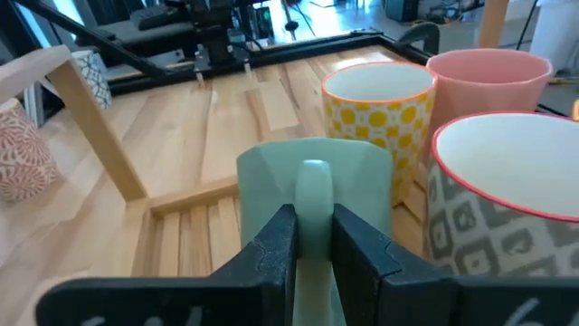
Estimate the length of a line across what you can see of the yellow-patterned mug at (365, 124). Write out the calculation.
True size ~ 8.2 cm
Edge pixels: (325, 116), (426, 138)
Size in the image = sqrt((426 - 325)**2 + (138 - 116)**2) = 103 px
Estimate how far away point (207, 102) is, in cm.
53.4
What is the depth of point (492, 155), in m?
0.15
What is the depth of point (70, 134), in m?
0.50
